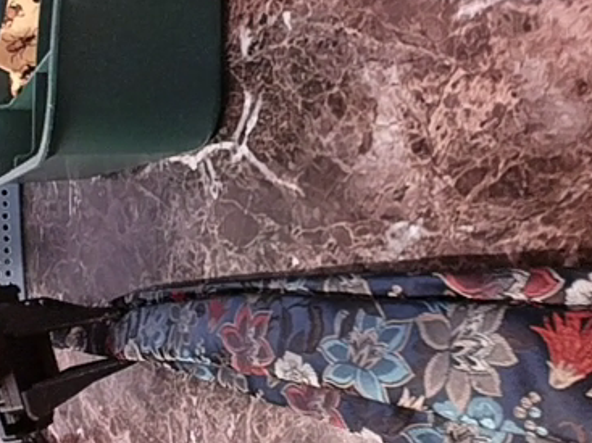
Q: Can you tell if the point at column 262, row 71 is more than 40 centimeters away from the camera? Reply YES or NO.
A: NO.
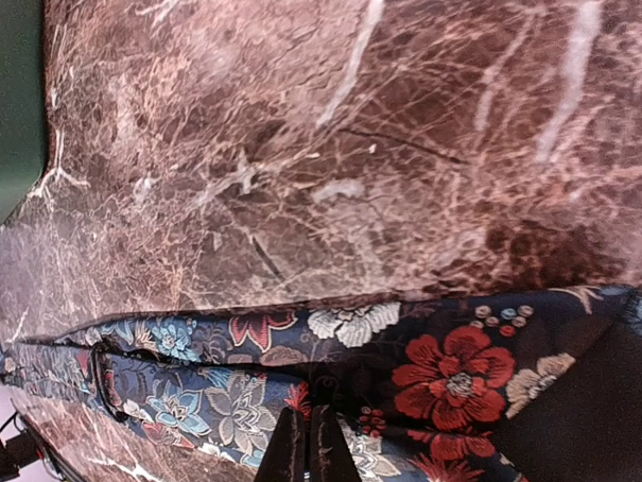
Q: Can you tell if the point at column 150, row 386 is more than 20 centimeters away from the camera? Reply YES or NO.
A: NO.
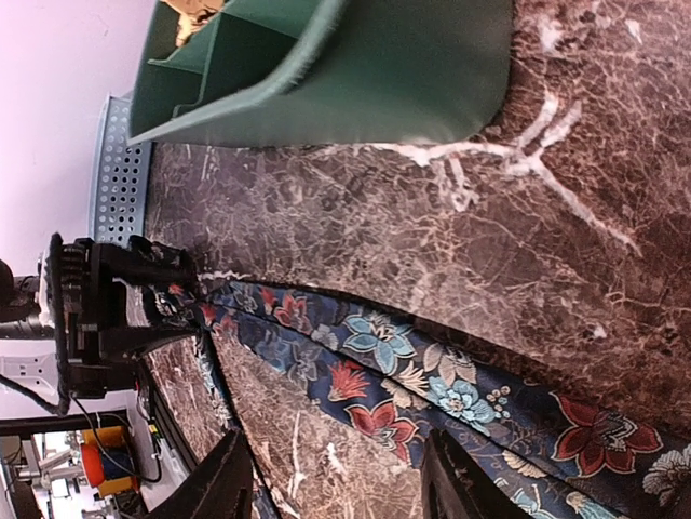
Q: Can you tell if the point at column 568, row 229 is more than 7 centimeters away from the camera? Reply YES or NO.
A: YES.
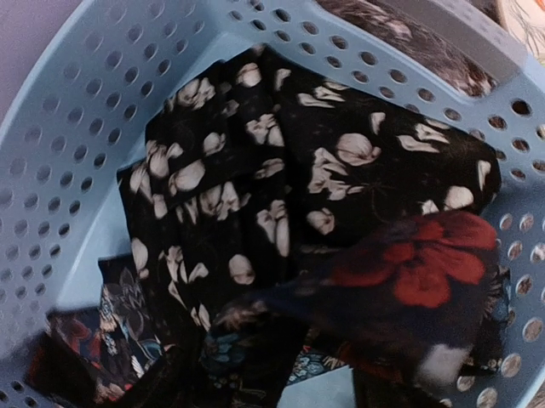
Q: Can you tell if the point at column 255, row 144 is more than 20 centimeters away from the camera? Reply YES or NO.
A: NO.
